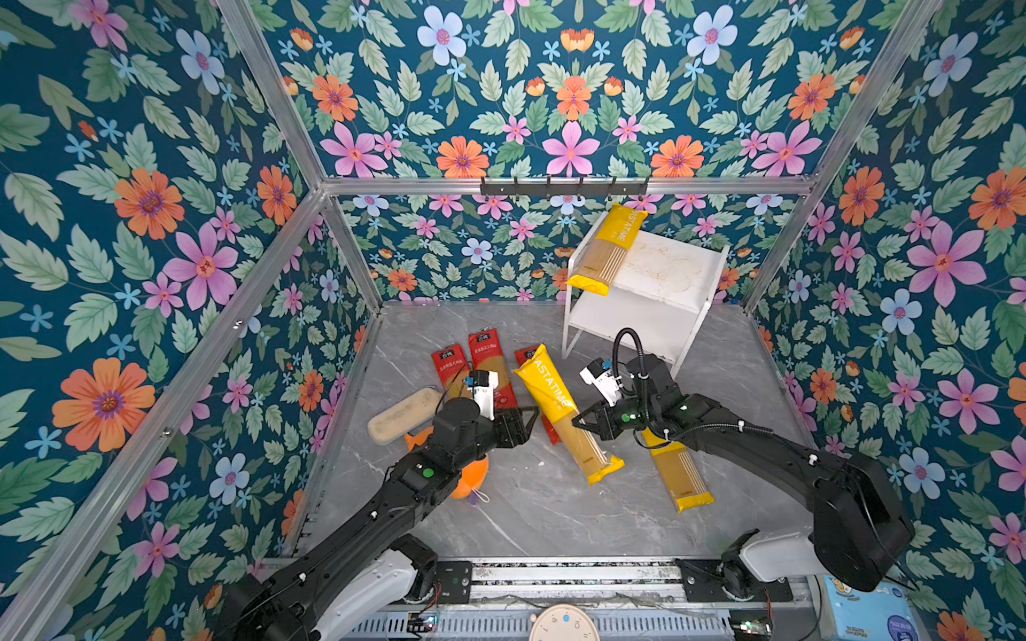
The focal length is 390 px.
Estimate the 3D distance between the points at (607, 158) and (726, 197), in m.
0.331
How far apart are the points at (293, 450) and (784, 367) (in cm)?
128.2
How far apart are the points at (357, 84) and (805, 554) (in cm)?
110.7
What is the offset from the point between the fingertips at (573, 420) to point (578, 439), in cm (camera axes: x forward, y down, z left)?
-0.7, 3.8, -1.1
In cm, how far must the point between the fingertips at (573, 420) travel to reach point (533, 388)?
10.8
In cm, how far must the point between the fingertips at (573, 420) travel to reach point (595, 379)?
11.3
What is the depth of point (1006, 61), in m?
0.571
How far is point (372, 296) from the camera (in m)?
1.226
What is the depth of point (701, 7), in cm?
69.4
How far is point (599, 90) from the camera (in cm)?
79.5
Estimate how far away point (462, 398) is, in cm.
63.0
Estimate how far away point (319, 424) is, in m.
0.994
